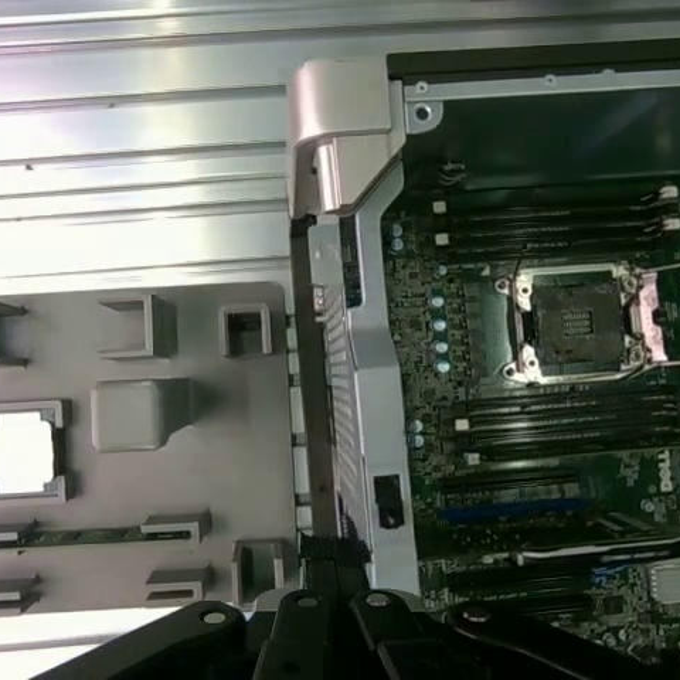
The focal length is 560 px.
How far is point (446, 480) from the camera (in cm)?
35.6
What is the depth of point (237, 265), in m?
0.378
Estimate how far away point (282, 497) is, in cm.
36.7
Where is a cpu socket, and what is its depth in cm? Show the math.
Position in the image: (573, 333)
Edges: (509, 328), (630, 319)
Apparent size = sqrt((630 - 509)**2 + (328 - 319)**2) = 121 px
Real size ~ 7.9 cm
Depth = focal length * real size / apparent size = 560 * 7.9 / 121 = 36.6 cm
